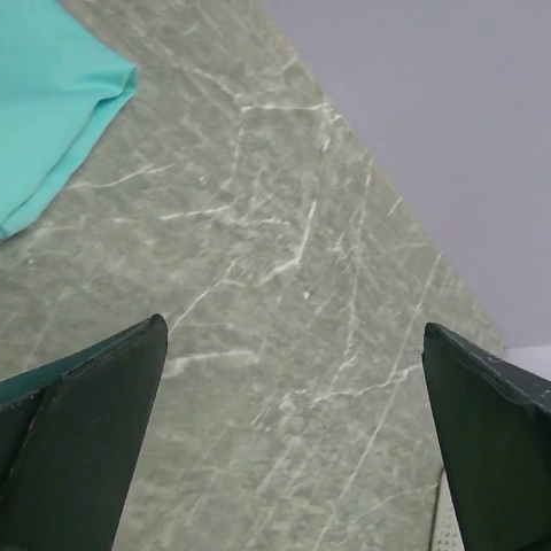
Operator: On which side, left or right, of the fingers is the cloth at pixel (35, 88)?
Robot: left
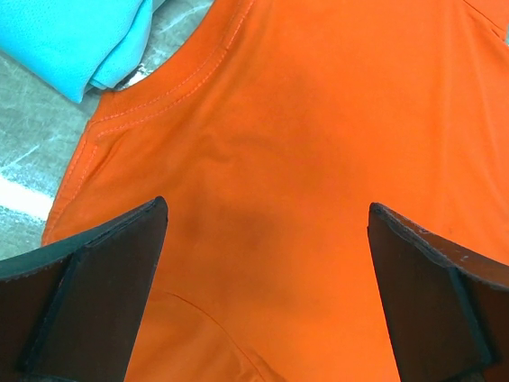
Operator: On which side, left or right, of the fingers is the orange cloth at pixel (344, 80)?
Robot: right
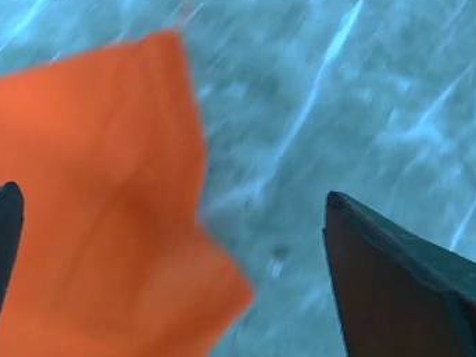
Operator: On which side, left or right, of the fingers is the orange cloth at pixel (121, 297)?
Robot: left
